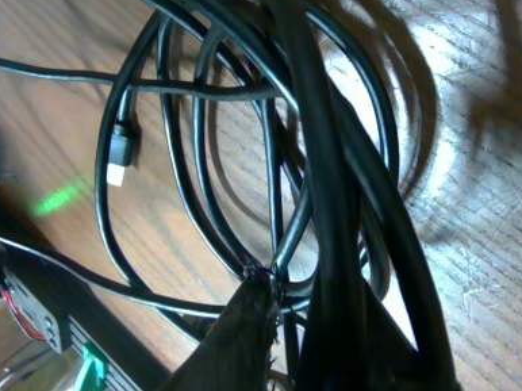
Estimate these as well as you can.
To be in line with the plug, the fingertips should slide 8 centimetres left.
